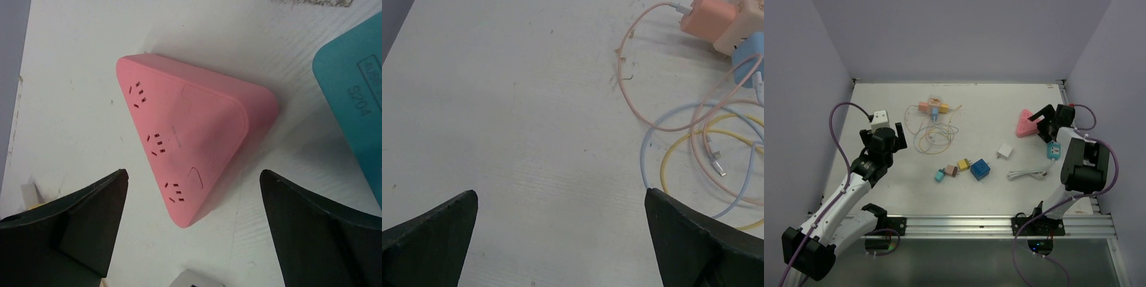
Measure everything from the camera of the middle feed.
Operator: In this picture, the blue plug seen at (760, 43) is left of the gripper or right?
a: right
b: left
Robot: a: right
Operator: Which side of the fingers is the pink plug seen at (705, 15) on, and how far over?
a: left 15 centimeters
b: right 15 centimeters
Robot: b: right 15 centimeters
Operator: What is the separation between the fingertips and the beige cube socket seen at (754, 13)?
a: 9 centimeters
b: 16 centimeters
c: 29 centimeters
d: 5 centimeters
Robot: c: 29 centimeters
